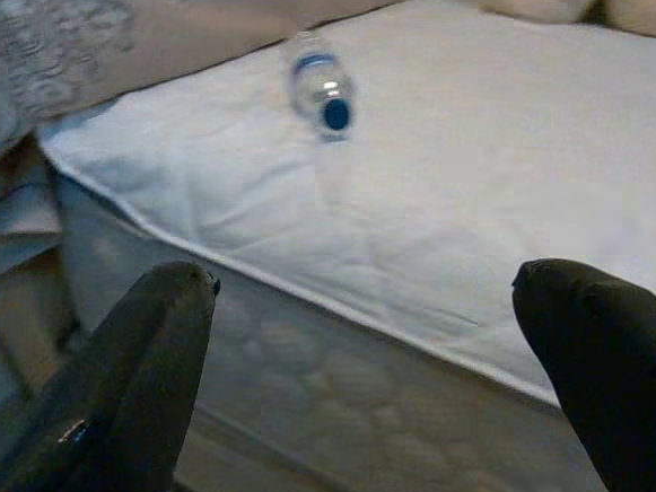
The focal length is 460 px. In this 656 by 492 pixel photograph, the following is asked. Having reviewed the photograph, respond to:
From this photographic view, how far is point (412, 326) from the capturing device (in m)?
0.357

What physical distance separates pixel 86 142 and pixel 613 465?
0.485 metres

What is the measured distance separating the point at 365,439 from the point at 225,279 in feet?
0.668

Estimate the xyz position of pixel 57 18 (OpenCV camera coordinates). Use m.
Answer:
(-0.251, -0.211, 0.420)

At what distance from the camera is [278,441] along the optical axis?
20.59 inches

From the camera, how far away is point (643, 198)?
424 millimetres

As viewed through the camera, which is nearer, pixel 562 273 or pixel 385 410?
pixel 562 273

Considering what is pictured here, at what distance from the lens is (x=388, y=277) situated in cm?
36.8

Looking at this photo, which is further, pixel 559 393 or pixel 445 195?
pixel 445 195

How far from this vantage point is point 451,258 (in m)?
0.363

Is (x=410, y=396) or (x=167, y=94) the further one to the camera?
(x=167, y=94)

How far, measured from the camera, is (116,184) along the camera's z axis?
0.440 m

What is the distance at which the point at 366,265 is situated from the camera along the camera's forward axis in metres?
0.374

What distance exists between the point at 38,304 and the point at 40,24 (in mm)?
346

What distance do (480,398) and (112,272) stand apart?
394mm

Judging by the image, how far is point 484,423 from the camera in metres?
0.361

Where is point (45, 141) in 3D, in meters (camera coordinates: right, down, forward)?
(-0.268, -0.099, 0.434)

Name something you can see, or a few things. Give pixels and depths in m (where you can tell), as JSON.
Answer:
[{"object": "clear plastic bottle", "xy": [318, 85]}, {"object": "white bed", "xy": [514, 226], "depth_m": 0.381}]
